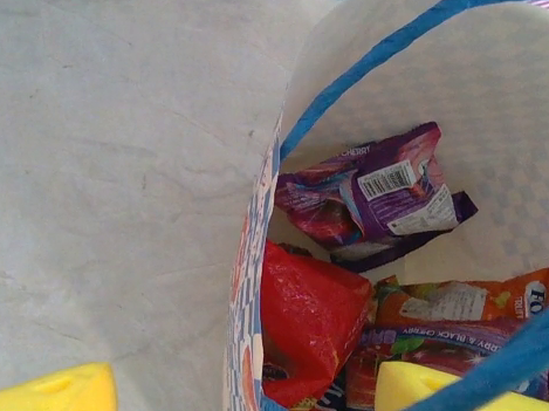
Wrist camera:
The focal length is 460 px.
### If the goal is to get the bag seen at column 519, row 80 nearer the photo's vertical midline, should I tap its left or right side?
right

### To make the centring error on the purple packet seen at column 375, row 200 worse, should the camera be rotated left or right?
left

